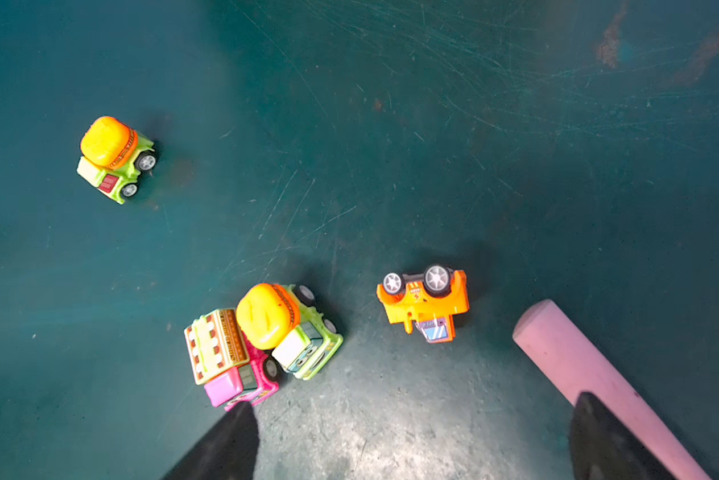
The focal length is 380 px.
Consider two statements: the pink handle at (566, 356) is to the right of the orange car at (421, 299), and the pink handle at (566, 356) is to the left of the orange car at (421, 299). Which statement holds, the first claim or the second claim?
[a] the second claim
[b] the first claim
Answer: b
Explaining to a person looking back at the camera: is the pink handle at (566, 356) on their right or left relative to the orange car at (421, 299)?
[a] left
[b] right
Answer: a
